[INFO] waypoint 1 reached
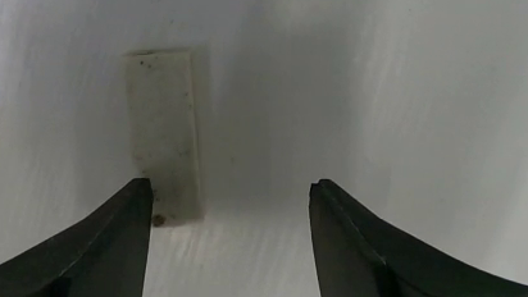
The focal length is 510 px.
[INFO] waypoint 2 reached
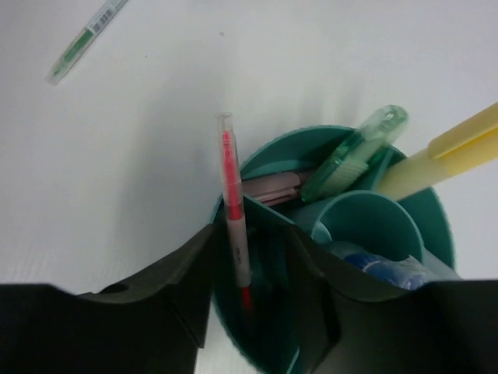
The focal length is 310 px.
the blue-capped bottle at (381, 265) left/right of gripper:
Right
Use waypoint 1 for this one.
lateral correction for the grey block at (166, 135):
0.019 metres to the left
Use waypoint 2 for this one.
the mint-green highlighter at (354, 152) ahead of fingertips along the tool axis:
0.053 metres
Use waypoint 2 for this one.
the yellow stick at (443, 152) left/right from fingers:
0.101 metres to the right
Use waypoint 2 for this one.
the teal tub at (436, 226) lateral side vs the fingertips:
Right
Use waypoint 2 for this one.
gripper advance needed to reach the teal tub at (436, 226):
0.031 metres
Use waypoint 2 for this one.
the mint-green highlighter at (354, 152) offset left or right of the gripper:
0.062 metres to the right
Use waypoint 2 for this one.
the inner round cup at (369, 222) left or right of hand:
Right
